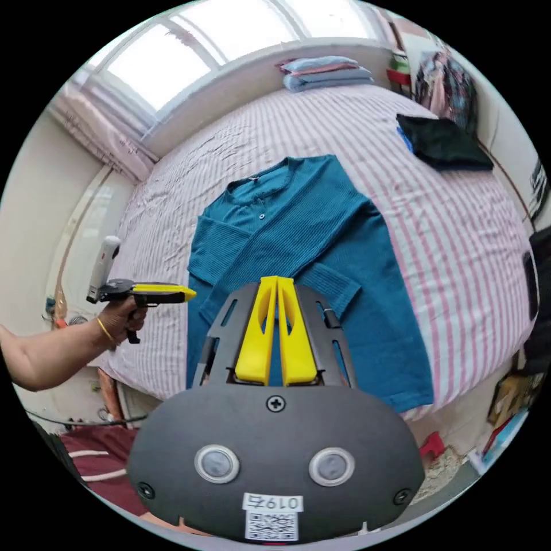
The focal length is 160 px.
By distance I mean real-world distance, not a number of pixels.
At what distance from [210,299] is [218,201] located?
0.423m

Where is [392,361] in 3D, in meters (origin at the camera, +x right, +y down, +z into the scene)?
(0.242, 0.174, 0.263)

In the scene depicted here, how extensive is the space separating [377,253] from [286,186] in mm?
362

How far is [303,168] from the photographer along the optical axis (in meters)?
0.490

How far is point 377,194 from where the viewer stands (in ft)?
1.227

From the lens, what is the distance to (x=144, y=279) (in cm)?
71.0

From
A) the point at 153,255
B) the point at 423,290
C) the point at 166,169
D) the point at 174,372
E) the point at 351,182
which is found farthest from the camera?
the point at 166,169

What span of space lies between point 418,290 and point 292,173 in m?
0.529

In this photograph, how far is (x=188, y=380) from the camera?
0.433 meters

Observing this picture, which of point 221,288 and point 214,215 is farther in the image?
point 214,215

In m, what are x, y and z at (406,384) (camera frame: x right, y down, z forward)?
(0.272, 0.223, 0.231)

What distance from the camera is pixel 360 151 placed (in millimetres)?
429

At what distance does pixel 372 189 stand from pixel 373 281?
0.927 feet

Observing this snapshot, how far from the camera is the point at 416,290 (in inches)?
11.34

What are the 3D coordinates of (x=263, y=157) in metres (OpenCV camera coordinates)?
(-0.065, -0.541, 0.595)

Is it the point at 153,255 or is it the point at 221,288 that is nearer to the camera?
the point at 221,288

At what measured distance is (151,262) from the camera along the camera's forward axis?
73.5 cm

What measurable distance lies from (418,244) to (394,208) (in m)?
0.119

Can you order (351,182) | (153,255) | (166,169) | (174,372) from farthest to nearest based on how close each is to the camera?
1. (166,169)
2. (153,255)
3. (174,372)
4. (351,182)

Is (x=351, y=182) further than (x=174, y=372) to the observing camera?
No

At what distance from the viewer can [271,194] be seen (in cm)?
50.5

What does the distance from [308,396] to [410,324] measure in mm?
351

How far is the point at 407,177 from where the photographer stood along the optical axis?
1.122 ft
